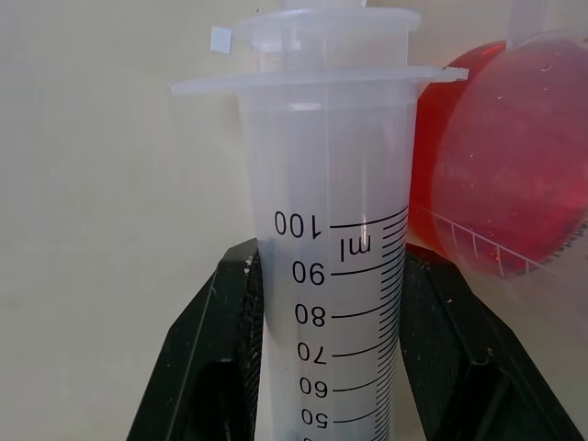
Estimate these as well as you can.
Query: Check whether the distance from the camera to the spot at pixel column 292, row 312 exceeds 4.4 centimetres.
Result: yes
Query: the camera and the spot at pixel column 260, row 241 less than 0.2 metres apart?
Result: yes
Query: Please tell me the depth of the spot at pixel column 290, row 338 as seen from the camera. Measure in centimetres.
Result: approximately 8.7 centimetres
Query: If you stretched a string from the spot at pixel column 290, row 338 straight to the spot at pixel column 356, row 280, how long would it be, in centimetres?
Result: approximately 2.3 centimetres
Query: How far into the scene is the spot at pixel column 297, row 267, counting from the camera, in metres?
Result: approximately 0.078 metres
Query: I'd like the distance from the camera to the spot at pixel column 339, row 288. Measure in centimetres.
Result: approximately 7.8 centimetres
